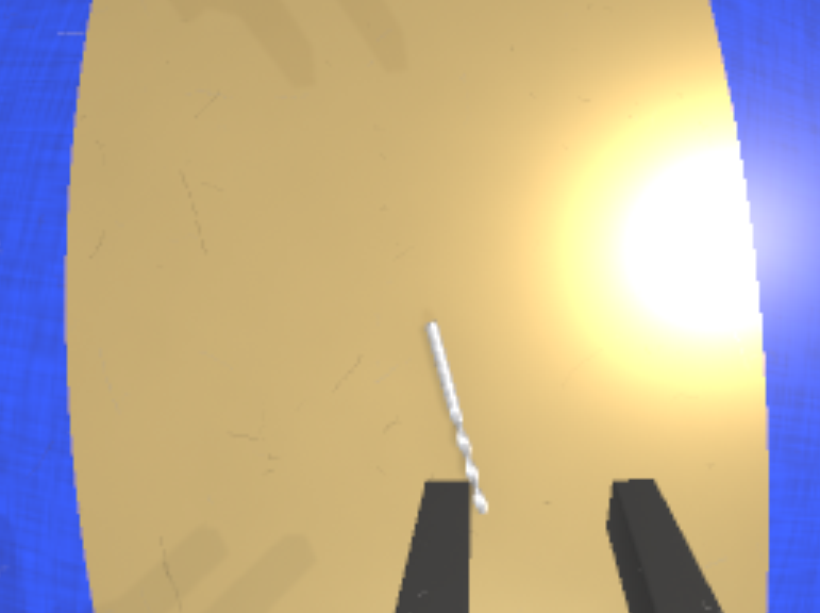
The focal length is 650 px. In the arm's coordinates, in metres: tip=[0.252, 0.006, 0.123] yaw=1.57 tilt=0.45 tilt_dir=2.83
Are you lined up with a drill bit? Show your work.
Drill bit: pixel (454, 410)
Where the gripper would land: (464, 451)
Error right in the image ≈ -0.003 m
Error up in the image ≈ 0.011 m
Image right, in the arm's axes = (cos(yaw), sin(yaw)) = (cos(1.57), sin(1.57)) = (0.001, 1.000)
Image up, in the arm's axes = (-sin(yaw), cos(yaw)) = (-1.000, 0.001)
Move = error right × image right + error up × image up = -0.003 × (0.001, 1.000) + 0.011 × (-1.000, 0.001) = (-0.011, -0.003) m
New position = tip + move = (0.252, 0.006) + (-0.011, -0.003) = (0.241, 0.003) m
Length of the move = √((-0.011)² + (-0.003)²) = 0.011 m
Lined up (within 0.02 m)? 0.011 < 0.02, so yes
